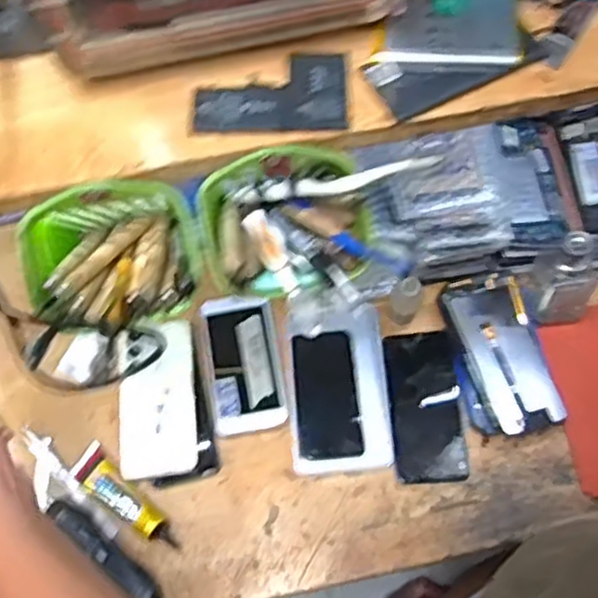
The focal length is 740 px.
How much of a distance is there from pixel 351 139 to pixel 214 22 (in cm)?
10.9

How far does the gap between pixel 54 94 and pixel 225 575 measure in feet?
1.556

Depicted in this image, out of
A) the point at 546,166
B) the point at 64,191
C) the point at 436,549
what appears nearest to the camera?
the point at 64,191

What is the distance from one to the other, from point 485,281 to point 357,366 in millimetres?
175

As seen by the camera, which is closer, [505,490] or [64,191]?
[64,191]

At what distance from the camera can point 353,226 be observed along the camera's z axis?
0.487 metres

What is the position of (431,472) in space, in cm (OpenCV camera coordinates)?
(13.5, 17.6, 73.4)

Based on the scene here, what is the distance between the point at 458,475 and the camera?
28.83 inches

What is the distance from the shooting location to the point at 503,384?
0.751 m

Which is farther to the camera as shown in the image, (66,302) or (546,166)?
(546,166)

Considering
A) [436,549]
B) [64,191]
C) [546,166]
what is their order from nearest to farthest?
[64,191] → [436,549] → [546,166]

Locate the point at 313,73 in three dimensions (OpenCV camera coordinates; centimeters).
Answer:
(0.9, -14.0, 46.2)

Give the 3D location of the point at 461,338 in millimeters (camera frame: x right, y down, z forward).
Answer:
(173, 41, 774)

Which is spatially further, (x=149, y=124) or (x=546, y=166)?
(x=546, y=166)

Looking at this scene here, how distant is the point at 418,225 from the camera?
27.80 inches

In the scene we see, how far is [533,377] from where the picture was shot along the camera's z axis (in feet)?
2.493

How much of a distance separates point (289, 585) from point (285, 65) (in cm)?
49.4

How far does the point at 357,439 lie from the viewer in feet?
2.501

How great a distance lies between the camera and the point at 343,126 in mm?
450

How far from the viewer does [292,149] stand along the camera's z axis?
0.457 metres

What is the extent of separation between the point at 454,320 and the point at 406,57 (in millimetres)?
378

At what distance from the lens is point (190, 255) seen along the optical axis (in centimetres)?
47.1

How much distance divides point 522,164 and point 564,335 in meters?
0.192
